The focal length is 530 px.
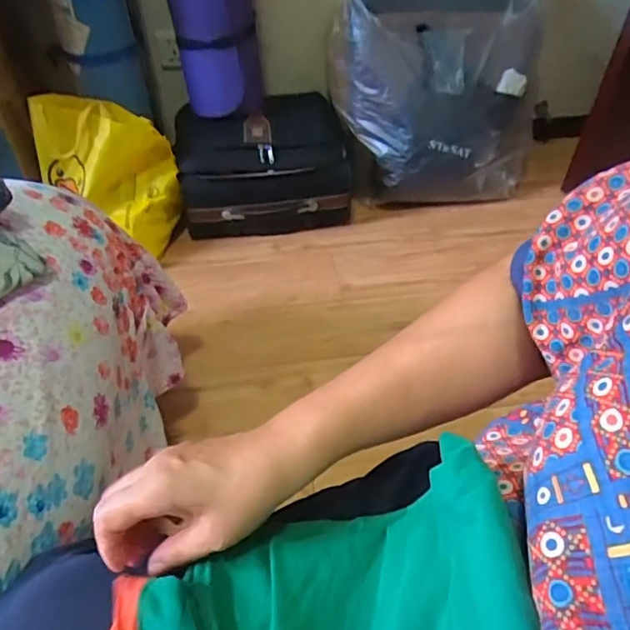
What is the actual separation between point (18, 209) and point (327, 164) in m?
0.832

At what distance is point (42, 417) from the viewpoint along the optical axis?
0.522m

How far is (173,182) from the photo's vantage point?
1.339m

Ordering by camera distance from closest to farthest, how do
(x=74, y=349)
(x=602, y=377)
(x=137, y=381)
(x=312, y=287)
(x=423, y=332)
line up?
(x=602, y=377) → (x=423, y=332) → (x=74, y=349) → (x=137, y=381) → (x=312, y=287)

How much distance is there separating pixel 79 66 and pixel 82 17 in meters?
0.103

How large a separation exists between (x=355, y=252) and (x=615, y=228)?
108.8 centimetres

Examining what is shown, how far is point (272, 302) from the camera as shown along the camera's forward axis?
1241 millimetres

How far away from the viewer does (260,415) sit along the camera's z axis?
41.02 inches

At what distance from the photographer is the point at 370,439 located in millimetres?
357

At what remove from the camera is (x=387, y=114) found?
4.681ft

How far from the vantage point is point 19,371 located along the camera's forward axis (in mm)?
525

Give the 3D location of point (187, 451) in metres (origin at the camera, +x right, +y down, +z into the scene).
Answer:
(-0.080, 0.086, 0.335)

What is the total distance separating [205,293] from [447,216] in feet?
2.344

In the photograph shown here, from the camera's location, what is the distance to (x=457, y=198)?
1.505 m

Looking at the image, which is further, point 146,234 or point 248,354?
point 146,234

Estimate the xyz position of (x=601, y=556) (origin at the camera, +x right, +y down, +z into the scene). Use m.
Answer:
(0.106, 0.090, 0.197)

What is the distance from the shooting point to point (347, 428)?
0.349 m

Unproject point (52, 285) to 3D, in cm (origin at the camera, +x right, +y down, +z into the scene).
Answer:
(-30.2, -3.4, 60.9)

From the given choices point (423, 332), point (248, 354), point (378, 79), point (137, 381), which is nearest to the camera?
point (423, 332)

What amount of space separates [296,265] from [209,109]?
0.532 metres

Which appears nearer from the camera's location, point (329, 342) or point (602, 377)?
point (602, 377)

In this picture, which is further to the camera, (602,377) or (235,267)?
(235,267)

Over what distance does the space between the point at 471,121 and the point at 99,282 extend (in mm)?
1158
